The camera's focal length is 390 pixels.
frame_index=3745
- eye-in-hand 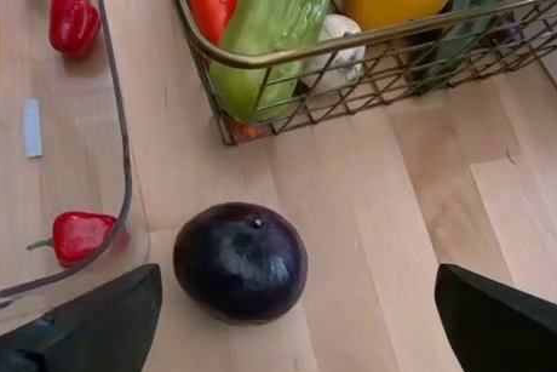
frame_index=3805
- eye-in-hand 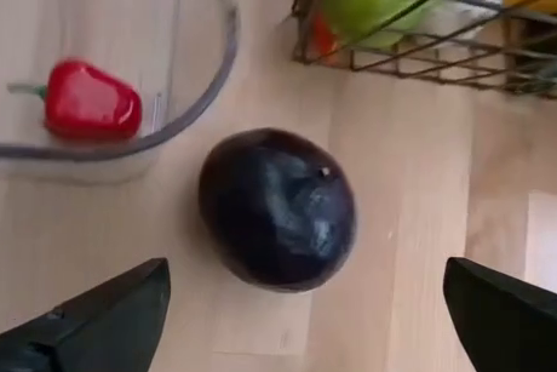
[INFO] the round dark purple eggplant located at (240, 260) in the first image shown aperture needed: 6.6 centimetres
